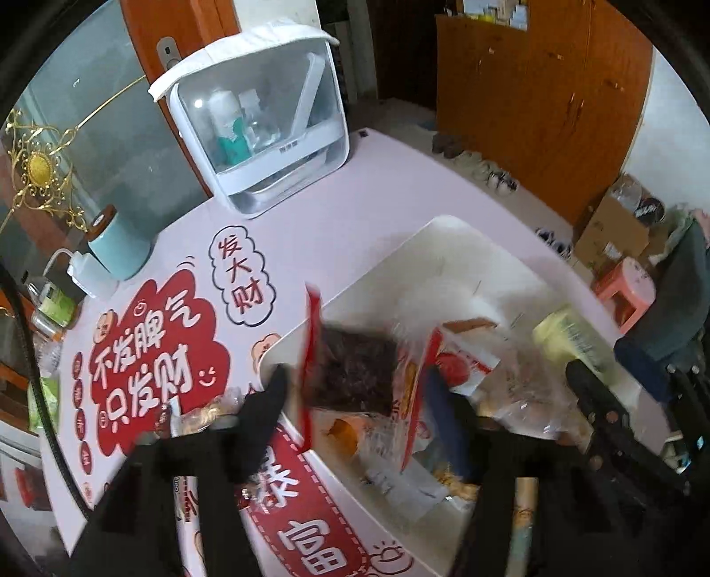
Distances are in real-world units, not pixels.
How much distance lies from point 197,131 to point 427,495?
1.553ft

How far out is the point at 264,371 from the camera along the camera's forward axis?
0.681 ft

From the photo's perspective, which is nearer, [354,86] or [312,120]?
[312,120]

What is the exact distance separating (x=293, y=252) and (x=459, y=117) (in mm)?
1876

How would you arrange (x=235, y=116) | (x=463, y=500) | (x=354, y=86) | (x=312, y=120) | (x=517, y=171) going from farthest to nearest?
(x=354, y=86), (x=517, y=171), (x=312, y=120), (x=235, y=116), (x=463, y=500)

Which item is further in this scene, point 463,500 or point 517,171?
point 517,171

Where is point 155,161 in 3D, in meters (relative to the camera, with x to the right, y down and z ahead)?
(-0.412, -0.291, 0.403)

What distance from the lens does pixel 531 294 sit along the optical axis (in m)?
0.229

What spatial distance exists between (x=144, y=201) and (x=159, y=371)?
0.397 m

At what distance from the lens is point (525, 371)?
0.632 ft

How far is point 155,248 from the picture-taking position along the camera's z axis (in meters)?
0.453

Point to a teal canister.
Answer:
[117,249]

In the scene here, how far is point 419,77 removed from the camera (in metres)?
1.960

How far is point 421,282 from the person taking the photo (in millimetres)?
317

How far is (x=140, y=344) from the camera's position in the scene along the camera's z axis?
339 millimetres

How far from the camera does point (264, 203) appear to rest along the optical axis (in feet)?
1.392

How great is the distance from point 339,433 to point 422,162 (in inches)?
18.80

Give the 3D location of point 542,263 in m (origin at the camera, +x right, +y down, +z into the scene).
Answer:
(0.269, -0.053, 0.319)
